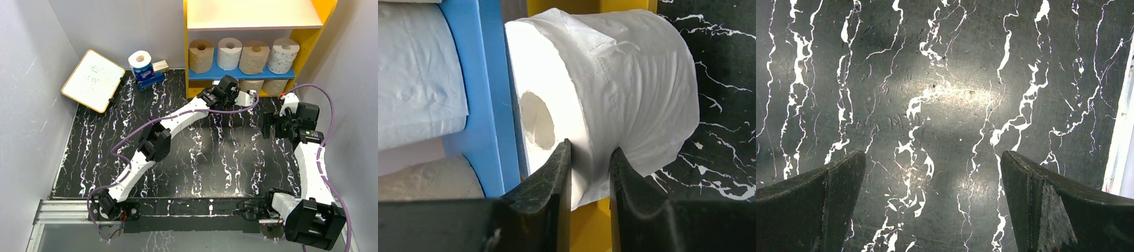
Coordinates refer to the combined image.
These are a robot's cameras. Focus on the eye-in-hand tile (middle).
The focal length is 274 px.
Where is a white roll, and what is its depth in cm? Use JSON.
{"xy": [614, 95], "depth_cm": 13.1}
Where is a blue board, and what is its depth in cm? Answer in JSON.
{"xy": [482, 53], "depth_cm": 14.4}
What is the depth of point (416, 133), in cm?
18.1
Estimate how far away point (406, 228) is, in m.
0.032
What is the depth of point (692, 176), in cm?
23.6
